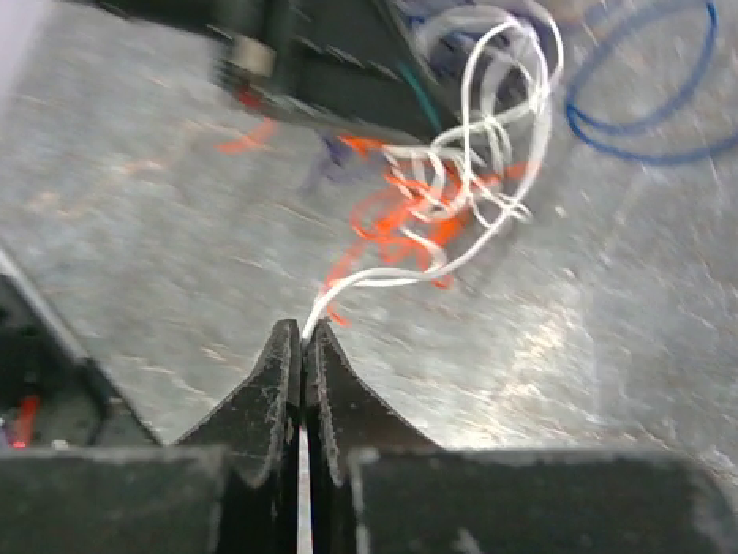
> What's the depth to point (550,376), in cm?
25.2 cm
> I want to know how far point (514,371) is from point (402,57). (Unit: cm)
13.3 cm
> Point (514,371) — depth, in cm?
26.0 cm
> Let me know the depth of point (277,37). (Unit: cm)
20.7 cm
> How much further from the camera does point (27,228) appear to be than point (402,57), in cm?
24.6 cm
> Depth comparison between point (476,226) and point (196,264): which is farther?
point (196,264)
